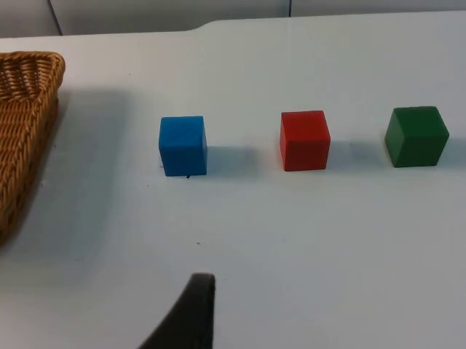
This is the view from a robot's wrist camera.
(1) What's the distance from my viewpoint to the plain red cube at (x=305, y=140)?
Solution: 0.491 metres
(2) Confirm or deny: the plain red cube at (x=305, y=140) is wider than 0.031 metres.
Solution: yes
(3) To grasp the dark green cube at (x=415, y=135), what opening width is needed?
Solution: 0.074 metres
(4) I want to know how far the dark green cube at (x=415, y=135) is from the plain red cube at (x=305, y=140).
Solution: 0.119 metres
